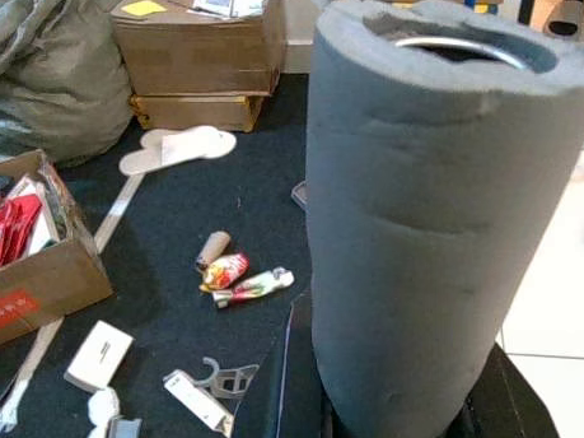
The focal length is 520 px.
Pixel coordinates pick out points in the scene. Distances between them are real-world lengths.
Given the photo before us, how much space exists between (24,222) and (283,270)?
492 millimetres

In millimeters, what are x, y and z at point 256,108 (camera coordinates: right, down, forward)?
(-94, -291, 1393)

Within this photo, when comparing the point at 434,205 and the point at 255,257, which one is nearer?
the point at 434,205

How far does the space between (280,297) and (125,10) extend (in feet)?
2.550

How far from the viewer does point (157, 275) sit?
1095 mm

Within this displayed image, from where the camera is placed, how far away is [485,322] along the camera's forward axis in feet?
0.192

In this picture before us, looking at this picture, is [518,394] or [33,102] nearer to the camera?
[518,394]

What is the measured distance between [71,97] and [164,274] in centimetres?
48.7

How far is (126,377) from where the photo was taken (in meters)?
0.942

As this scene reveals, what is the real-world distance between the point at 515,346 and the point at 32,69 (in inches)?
45.23

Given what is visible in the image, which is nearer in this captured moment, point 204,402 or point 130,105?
point 204,402

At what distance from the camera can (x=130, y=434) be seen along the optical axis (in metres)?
0.861

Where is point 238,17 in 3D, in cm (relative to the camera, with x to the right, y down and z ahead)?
(-12.3, -46.7, 122.6)

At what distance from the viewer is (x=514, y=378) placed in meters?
0.073

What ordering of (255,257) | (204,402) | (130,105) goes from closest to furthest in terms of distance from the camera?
1. (204,402)
2. (255,257)
3. (130,105)

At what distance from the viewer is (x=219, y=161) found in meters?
1.324

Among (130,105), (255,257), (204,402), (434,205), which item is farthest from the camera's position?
(130,105)

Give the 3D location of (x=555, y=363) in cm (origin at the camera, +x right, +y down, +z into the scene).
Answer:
(45.8, 25.2, 86.4)

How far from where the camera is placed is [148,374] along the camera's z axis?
94.1 cm

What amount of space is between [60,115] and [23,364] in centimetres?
57.0

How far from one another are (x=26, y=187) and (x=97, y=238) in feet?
0.579

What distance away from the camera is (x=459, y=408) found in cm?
6.8

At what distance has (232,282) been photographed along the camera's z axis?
103.7cm
